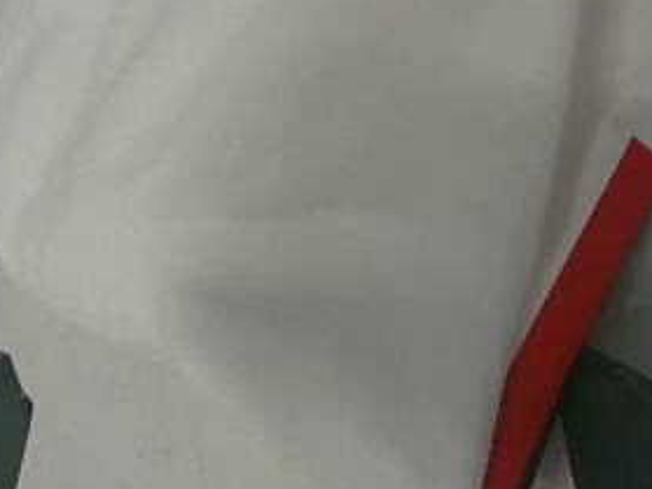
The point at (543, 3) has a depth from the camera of one hundred thirty-nine millimetres.
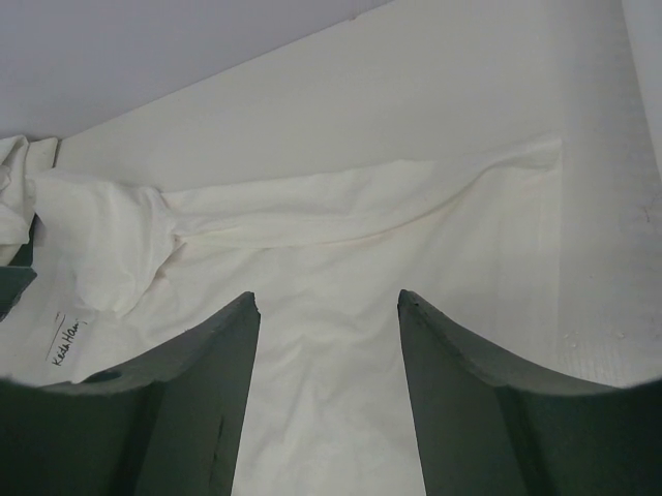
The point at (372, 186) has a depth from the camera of three hundred fifty-eight millimetres.
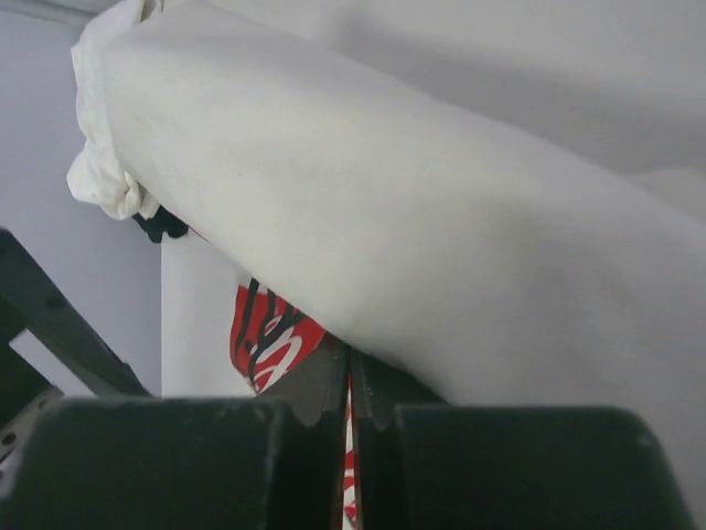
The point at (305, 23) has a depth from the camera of two hundred seventy-eight millimetres.
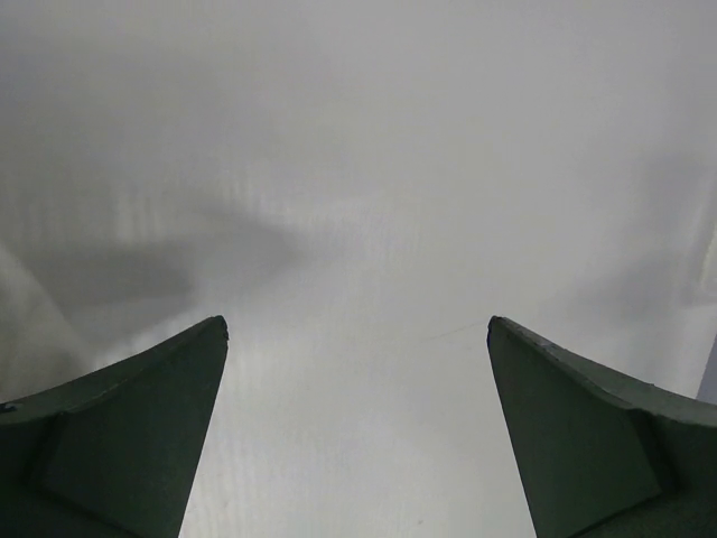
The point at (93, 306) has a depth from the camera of one hundred thirty-eight millimetres.
